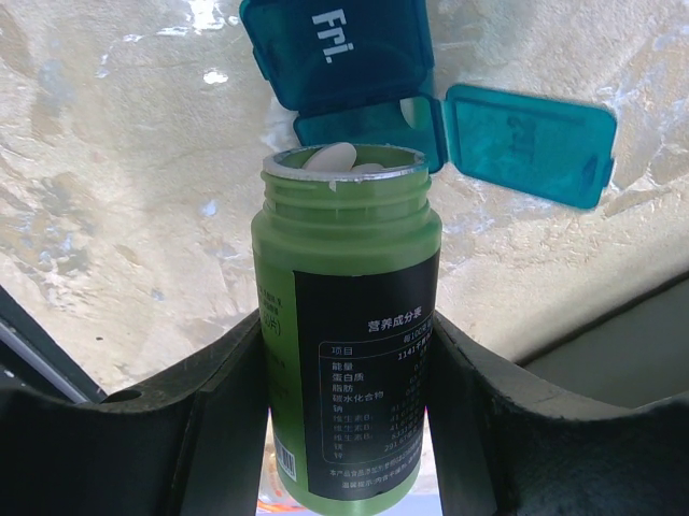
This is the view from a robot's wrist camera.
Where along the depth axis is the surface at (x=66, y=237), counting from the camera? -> The camera is 17.4cm from the surface at (x=66, y=237).
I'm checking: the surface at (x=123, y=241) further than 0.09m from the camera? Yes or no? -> Yes.
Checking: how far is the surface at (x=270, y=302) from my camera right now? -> Close to 10.5cm.
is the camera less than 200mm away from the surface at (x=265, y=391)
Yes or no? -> Yes.
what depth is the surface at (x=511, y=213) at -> Roughly 17.0cm from the viewpoint.
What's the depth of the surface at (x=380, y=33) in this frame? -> Roughly 9.5cm from the viewpoint.
